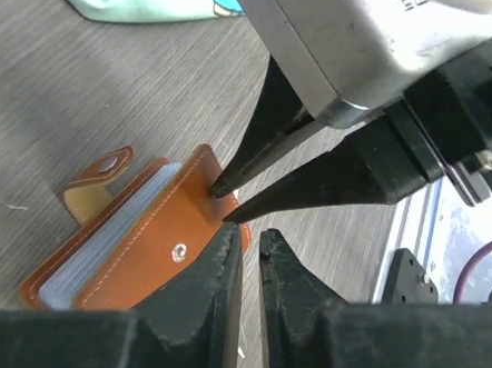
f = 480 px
Query: How far away is the card holder at pixel (146,235) from the hand's fingertips, in mm?
Result: about 70 mm
